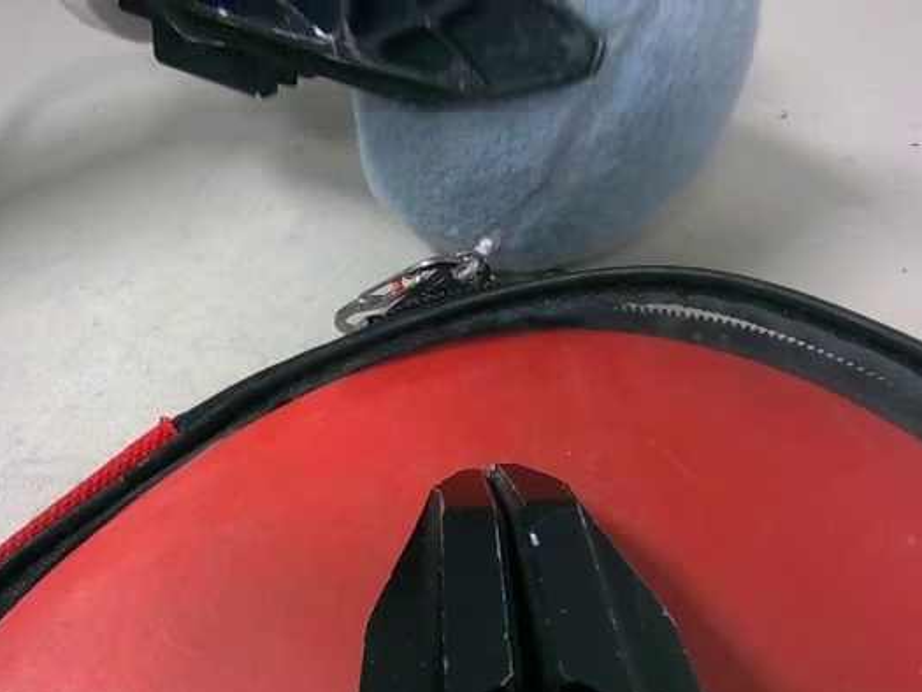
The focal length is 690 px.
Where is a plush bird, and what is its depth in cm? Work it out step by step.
Location: (554, 174)
Edge pixels: (398, 211), (752, 48)
Apparent span = sqrt((752 - 398)^2 + (211 - 48)^2) = 390 px
Physical span: about 7.3 cm
Depth = focal length * physical span / apparent span = 690 * 7.3 / 390 = 12.9 cm
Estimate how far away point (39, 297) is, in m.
0.181
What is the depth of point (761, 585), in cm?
9.7
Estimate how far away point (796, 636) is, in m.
0.092
